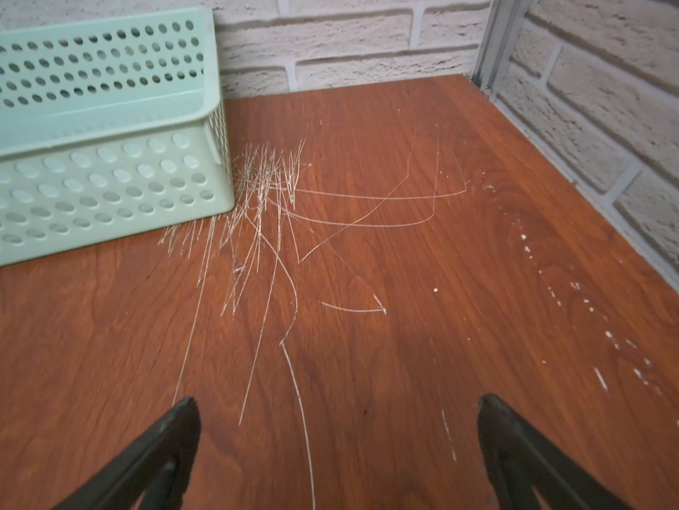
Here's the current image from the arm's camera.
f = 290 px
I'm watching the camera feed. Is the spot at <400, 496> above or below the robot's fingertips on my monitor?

below

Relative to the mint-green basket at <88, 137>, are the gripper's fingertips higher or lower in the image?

lower

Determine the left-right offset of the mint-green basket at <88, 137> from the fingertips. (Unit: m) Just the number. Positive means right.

-0.154

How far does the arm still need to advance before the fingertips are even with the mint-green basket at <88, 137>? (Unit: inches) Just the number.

4.6

